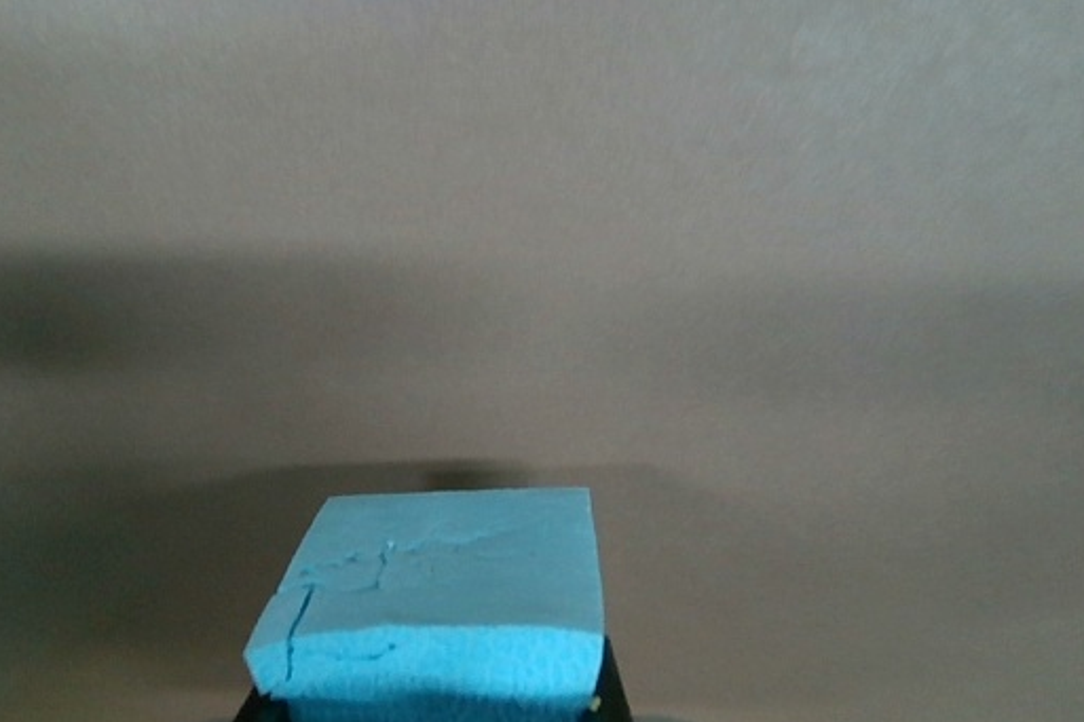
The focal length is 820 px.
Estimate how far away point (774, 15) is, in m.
0.193
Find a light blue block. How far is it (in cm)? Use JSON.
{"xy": [425, 638], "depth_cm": 12.5}
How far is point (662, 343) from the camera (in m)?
0.213
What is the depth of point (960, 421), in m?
0.216
